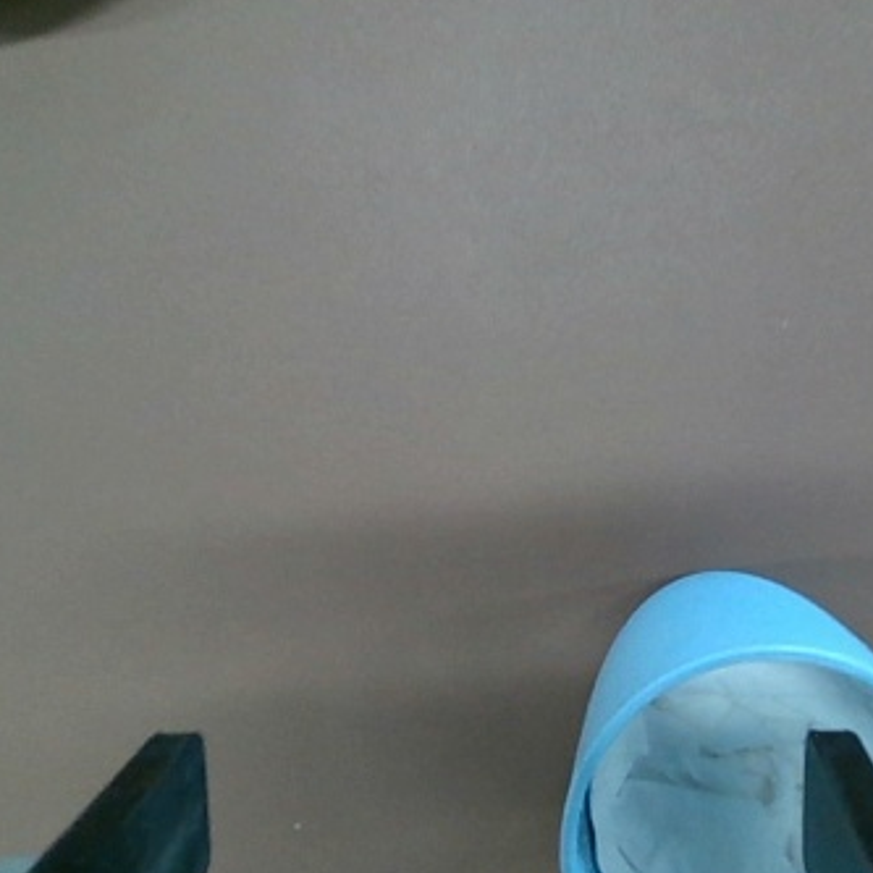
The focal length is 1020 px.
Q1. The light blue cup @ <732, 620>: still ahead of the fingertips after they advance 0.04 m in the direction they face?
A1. yes

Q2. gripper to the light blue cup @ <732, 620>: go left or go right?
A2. right

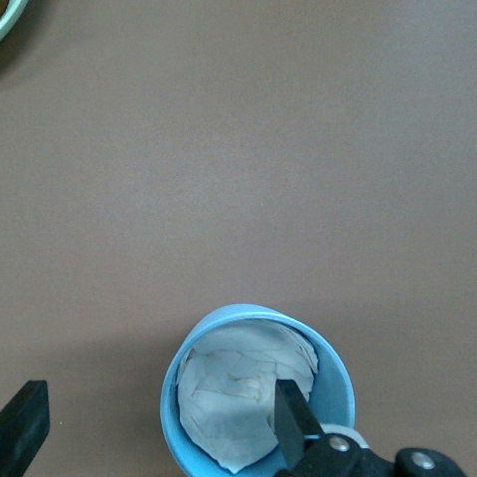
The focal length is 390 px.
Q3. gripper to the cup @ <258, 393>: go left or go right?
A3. right

